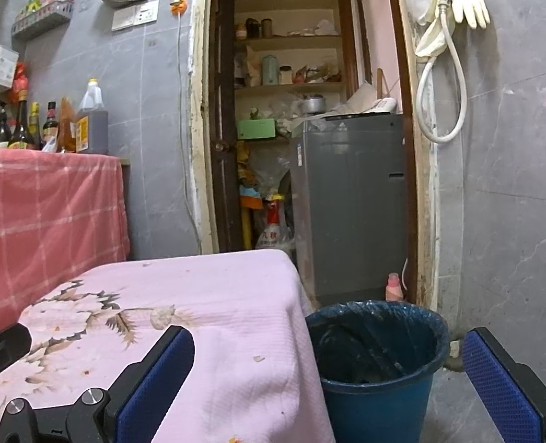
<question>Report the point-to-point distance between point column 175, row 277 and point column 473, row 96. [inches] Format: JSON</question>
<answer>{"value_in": 36.0}</answer>
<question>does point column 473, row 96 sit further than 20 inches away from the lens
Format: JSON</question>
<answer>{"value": true}</answer>
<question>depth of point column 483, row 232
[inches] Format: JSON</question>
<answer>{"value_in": 31.2}</answer>
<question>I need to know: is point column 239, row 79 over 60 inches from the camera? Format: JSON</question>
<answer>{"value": true}</answer>
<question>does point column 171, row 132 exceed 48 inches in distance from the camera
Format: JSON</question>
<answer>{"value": false}</answer>
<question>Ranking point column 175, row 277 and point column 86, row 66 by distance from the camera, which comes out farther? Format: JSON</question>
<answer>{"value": "point column 86, row 66"}</answer>
